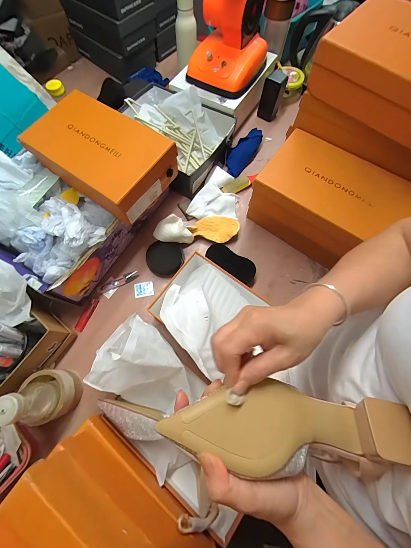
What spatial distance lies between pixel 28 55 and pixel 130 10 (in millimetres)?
1109

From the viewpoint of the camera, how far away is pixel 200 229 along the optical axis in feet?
2.133

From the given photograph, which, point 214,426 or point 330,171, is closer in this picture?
point 214,426

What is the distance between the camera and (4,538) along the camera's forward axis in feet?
0.827

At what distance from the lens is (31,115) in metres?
0.532

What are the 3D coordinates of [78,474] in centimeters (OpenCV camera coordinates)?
(-16.3, 25.0, 33.5)

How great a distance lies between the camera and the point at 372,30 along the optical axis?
1.243 ft

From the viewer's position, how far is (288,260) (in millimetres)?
645

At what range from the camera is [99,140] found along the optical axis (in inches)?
18.06

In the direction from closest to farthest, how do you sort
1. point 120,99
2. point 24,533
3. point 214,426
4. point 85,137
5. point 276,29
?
point 214,426 < point 24,533 < point 85,137 < point 120,99 < point 276,29

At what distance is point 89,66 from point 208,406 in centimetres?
116.9

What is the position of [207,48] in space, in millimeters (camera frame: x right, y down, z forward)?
(3, -618, 616)

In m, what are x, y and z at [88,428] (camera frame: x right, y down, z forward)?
(-0.203, 0.261, 0.447)

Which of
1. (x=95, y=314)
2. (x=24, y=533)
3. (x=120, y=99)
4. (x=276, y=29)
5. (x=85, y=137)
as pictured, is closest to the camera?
(x=24, y=533)

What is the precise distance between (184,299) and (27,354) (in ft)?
1.059

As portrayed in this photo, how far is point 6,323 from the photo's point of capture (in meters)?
0.454

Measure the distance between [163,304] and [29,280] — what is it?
25.5 cm

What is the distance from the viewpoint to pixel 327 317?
0.273m

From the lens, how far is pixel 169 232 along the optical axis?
1.937ft

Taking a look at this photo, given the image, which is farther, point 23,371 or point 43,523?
point 23,371

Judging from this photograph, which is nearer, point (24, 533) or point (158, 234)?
point (24, 533)

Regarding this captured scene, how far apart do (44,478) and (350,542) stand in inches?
12.18

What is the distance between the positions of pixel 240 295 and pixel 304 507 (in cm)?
35.4
